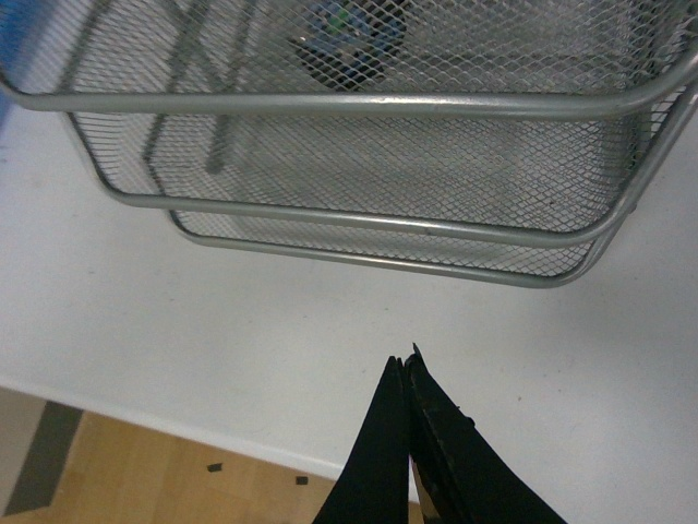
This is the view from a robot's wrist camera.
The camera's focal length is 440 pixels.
camera depth of point <616, 344> - 22.3 centimeters.
camera depth of the rack at <326, 103> - 13.6 centimeters.
point <264, 249> distance to camera - 29.0 centimeters.
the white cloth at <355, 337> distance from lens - White cloth not visible.
